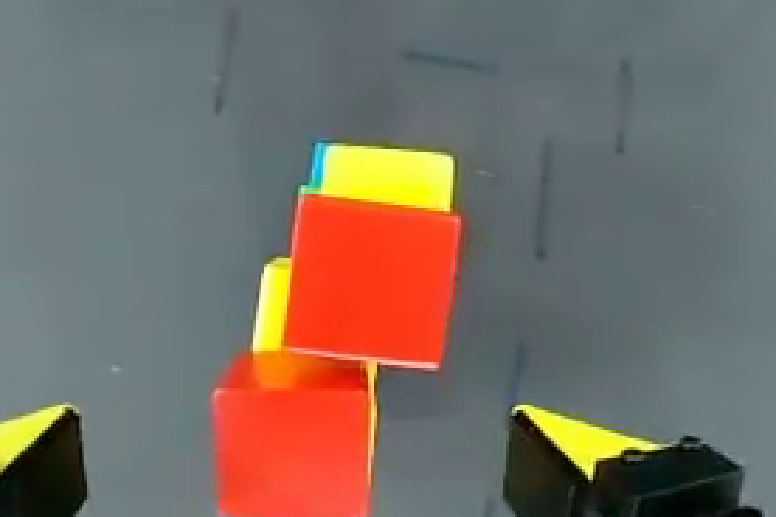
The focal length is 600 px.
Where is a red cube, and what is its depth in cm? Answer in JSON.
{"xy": [375, 268], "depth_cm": 10.7}
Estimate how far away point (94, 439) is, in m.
0.23
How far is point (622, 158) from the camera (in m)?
0.22
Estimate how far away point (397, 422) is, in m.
0.22
